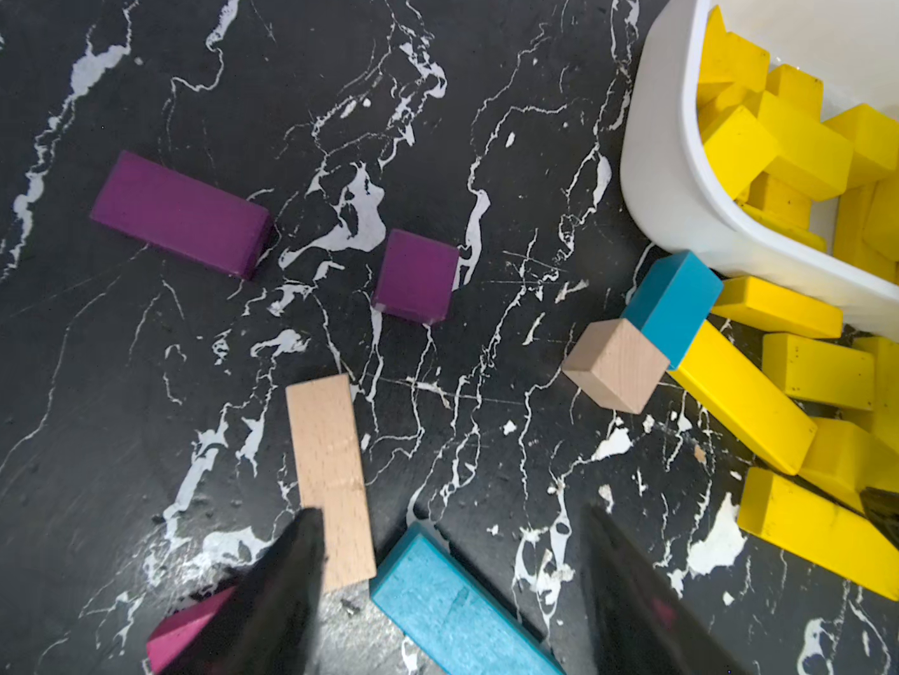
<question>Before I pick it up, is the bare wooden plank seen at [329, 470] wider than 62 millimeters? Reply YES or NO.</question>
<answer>NO</answer>
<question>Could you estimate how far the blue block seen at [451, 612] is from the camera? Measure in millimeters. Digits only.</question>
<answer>170</answer>
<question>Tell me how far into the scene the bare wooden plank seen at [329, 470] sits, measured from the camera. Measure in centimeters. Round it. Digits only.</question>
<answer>17</answer>
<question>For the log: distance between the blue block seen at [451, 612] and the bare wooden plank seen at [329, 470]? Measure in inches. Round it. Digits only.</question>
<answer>3</answer>
